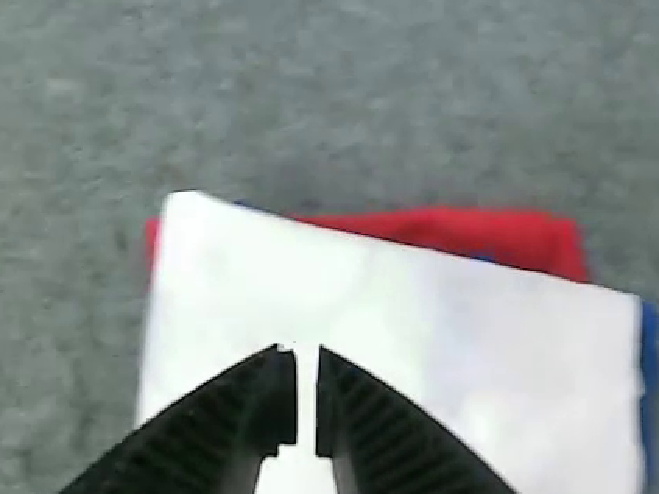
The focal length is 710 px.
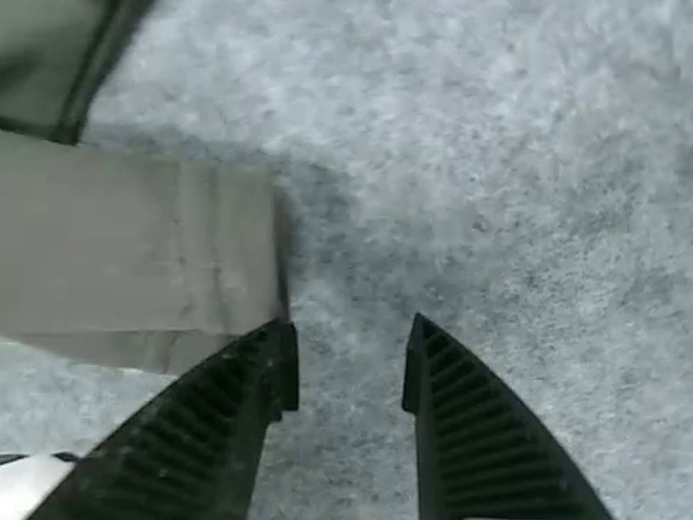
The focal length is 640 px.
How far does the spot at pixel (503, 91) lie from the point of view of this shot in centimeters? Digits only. 12.9
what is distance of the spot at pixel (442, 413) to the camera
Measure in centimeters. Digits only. 10.5
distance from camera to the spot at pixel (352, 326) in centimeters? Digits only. 15.8
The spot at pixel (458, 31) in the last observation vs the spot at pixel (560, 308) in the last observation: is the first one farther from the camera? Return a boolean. False
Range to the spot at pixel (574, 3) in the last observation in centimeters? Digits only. 12.1
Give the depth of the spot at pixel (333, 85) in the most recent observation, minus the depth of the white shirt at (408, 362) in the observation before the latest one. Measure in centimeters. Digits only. -13.1
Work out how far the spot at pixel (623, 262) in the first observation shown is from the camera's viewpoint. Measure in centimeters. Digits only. 29.9
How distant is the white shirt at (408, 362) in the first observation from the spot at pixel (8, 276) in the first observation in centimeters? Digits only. 16.3
